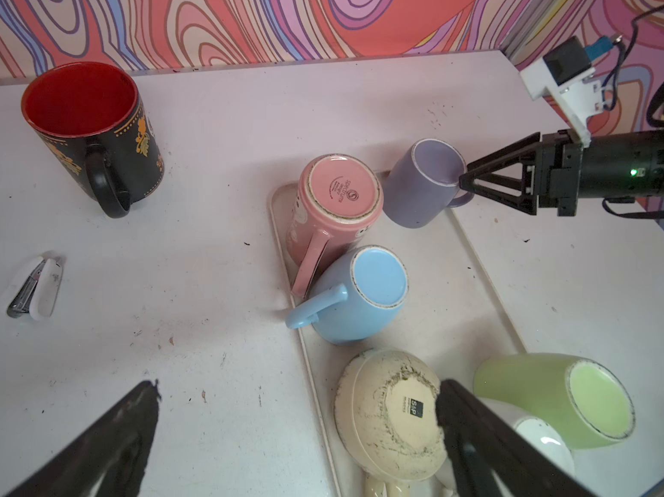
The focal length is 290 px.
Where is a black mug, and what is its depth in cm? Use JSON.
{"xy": [81, 106], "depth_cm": 33.6}
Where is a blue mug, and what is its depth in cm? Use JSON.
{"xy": [359, 292], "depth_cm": 24.7}
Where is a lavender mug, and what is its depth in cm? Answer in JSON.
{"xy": [421, 179], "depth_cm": 35.0}
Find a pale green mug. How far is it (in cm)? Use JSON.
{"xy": [562, 387], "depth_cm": 24.6}
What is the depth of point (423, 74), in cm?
59.6
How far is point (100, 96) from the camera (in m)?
0.338
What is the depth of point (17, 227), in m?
0.336
